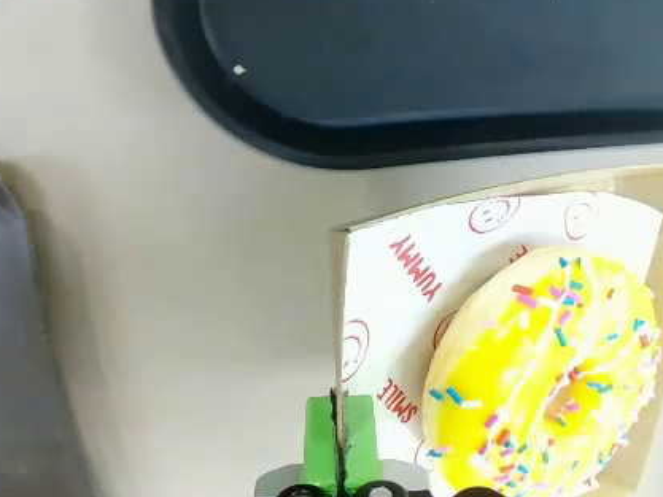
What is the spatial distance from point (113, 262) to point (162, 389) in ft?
0.281

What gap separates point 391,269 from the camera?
14.3 cm

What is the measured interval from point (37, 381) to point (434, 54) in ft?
1.042

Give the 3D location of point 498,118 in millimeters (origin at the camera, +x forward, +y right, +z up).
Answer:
(329, 99, 78)

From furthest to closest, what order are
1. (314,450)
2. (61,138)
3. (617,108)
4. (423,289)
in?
(617,108) → (61,138) → (423,289) → (314,450)

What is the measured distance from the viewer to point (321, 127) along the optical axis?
320 mm

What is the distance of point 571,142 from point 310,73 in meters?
0.166

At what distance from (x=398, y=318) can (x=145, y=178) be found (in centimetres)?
21.8

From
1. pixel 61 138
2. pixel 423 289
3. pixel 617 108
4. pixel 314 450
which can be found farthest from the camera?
pixel 617 108

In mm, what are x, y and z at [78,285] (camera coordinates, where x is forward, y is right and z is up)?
(324, -152, -22)

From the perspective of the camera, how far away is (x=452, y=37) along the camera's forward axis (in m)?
0.316

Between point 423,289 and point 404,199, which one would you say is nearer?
point 423,289

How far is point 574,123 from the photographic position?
1.094 feet

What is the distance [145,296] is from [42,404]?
0.107 m

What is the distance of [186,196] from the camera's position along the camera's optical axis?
320mm

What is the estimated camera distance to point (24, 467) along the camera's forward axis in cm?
34.2

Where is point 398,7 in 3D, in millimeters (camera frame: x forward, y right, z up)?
(309, 37, 139)

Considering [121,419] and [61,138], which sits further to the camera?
[121,419]

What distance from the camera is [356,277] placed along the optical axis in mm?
141

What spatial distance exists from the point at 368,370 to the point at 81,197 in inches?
9.27

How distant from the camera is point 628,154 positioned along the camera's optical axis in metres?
0.343

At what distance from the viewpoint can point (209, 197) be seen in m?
0.322
